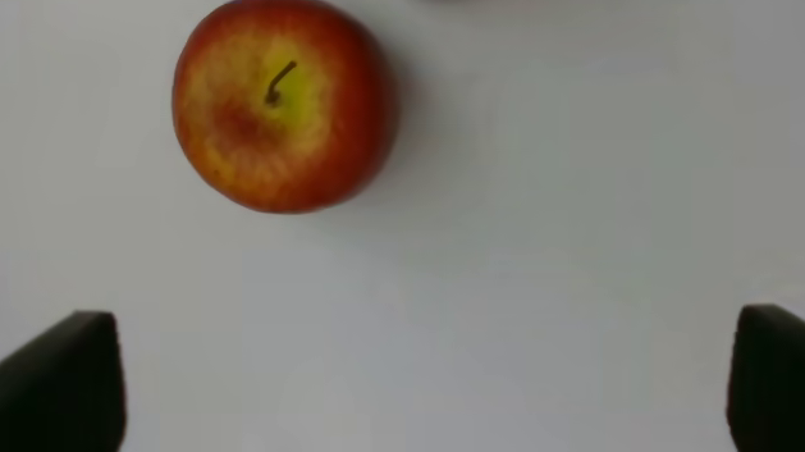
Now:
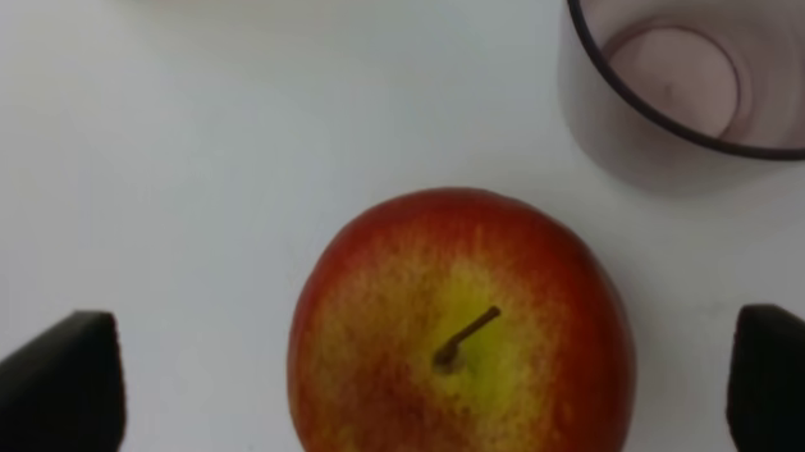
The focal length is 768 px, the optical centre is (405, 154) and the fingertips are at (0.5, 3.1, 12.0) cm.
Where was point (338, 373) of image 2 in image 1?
[202, 107]
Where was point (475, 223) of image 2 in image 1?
[286, 14]
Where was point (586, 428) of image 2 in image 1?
[352, 133]
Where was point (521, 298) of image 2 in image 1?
[314, 59]
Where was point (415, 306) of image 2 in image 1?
[250, 66]
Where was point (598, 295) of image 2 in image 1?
[365, 55]
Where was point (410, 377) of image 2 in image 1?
[249, 109]
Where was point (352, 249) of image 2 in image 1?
[208, 31]
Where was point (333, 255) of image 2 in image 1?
[197, 35]
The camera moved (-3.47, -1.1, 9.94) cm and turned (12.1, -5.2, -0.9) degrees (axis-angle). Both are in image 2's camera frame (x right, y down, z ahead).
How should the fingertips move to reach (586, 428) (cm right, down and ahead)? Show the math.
Match in image 1: (352, 133)
Lens distortion: small
Without the rotation = (352, 133) rotated by (-12.1, 5.2, 0.9) degrees = (421, 296)
Disparity in x = 421 - 586 = -165 px
Pixels from centre = 421 - 405 = 16 px
Depth = (focal length × move right - pixels from centre × move ahead) / disparity = (768 × (-3.47) - 16 × 9.94) / (-165) = (-2664.96 - 159.04) / (-165) = -2824 / (-165) = 17.1 cm
Right of the camera = (x - centre x) × depth / focal length = (586 - 405) × 17.1 / 768 = 4.0 cm
Down from the camera = (y - centre y) × depth / focal length = (428 - 154) × 17.1 / 768 = 6.1 cm
From the fingertips = (right, down, depth) - fingertips = (4.0, 6.1, 17.1) - (0.5, 3.1, 12.0) = (3.5, 3.0, 5.1) cm
Between the fingers? no
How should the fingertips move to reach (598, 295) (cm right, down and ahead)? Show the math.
Match in image 1: (365, 55)
Lens distortion: small
Without the rotation = (365, 55) rotated by (-12.1, 5.2, 0.9) degrees = (435, 218)
Disparity in x = 435 - 598 = -163 px
Pixels from centre = 435 - 405 = 30 px
Depth = (focal length × move right - pixels from centre × move ahead) / disparity = (768 × (-3.47) - 30 × 9.94) / (-163) = (-2664.96 - 298.2) / (-163) = -2963.16 / (-163) = 18.2 cm
Right of the camera = (x - centre x) × depth / focal length = (598 - 405) × 18.2 / 768 = 4.6 cm
Down from the camera = (y - centre y) × depth / focal length = (295 - 154) × 18.2 / 768 = 3.3 cm
From the fingertips = (right, down, depth) - fingertips = (4.6, 3.3, 18.2) - (0.5, 3.1, 12.0) = (4.1, 0.2, 6.2) cm
Between the fingers? no
